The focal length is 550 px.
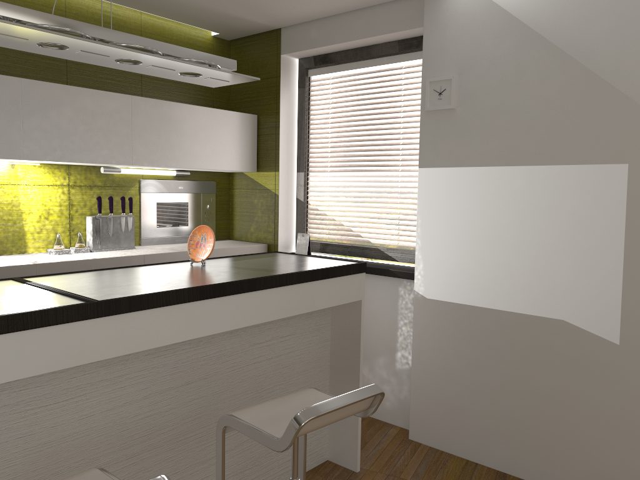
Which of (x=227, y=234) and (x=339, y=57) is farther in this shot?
(x=227, y=234)

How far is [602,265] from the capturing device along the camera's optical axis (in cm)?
262

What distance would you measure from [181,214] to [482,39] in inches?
95.0

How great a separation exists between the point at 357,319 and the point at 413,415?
2.84 ft

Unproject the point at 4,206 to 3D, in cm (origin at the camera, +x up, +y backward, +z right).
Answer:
(19, -322, -183)

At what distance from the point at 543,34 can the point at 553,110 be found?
0.38m

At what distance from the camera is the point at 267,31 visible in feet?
13.5

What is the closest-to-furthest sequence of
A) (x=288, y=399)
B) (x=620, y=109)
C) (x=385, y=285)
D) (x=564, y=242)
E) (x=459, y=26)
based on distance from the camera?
(x=288, y=399)
(x=620, y=109)
(x=564, y=242)
(x=459, y=26)
(x=385, y=285)

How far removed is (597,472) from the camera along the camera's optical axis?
2690 mm

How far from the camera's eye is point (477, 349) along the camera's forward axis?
3.06 metres

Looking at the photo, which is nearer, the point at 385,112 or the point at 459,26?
the point at 459,26

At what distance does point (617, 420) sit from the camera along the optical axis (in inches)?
103

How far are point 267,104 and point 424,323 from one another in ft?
6.64

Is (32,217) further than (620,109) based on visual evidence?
Yes

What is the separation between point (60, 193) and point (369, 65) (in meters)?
2.17

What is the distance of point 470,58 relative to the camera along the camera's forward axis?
2992 millimetres

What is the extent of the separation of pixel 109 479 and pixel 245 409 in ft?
1.83

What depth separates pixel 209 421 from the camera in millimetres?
2430

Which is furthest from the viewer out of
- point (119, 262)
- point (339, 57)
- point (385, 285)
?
point (339, 57)

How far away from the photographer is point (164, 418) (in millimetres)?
2249

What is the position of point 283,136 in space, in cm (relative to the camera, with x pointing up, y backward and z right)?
(77, -413, -27)

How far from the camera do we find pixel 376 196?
3.80m

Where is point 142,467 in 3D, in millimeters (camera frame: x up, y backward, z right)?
(-896, -2185, -701)
